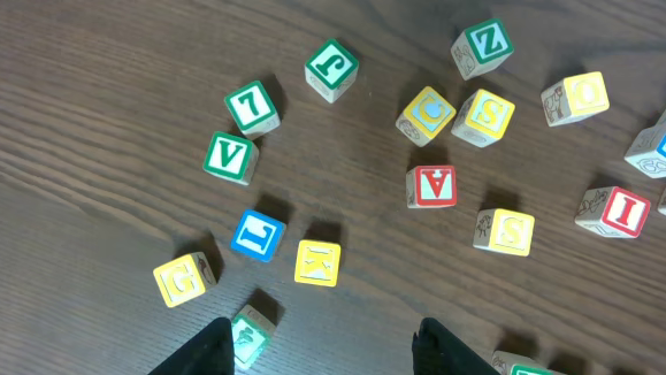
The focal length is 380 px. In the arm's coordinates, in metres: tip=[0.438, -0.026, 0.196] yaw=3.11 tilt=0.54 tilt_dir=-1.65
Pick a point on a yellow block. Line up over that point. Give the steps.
Yellow block: at (320, 253)
Going straight down, the gripper lands at: (312, 276)
Offset right in the picture ≈ 0.005 m
Offset up in the picture ≈ 0.016 m
Picture right, in the arm's axes = (cos(yaw), sin(yaw)) = (cos(3.11), sin(3.11)) = (-1.000, 0.032)
Picture up, in the arm's axes = (-sin(yaw), cos(yaw)) = (-0.032, -1.000)
Move = offset right · picture right + offset up · picture up = 0.005 · (-1.000, 0.032) + 0.016 · (-0.032, -1.000) = (-0.006, -0.016) m
New position = tip + move = (0.438, -0.026) + (-0.006, -0.016) = (0.432, -0.042) m
Distance to move = √((-0.006)² + (-0.016)²) = 0.017 m
Lined up already (within 0.02 m)? 0.017 < 0.02, so yes
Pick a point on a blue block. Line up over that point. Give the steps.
Blue block: at (258, 235)
Going straight down, the gripper lands at: (312, 276)
Offset right in the picture ≈ -0.039 m
Offset up in the picture ≈ 0.029 m
Picture right, in the arm's axes = (cos(yaw), sin(yaw)) = (cos(3.11), sin(3.11)) = (-1.000, 0.032)
Picture up, in the arm's axes = (-sin(yaw), cos(yaw)) = (-0.032, -1.000)
Move = offset right · picture right + offset up · picture up = -0.039 · (-1.000, 0.032) + 0.029 · (-0.032, -1.000) = (0.038, -0.030) m
New position = tip + move = (0.438, -0.026) + (0.038, -0.030) = (0.476, -0.056) m
Distance to move = √(0.038² + (-0.030)²) = 0.048 m
Lined up already (within 0.02 m)? 0.048 ≥ 0.02, so no
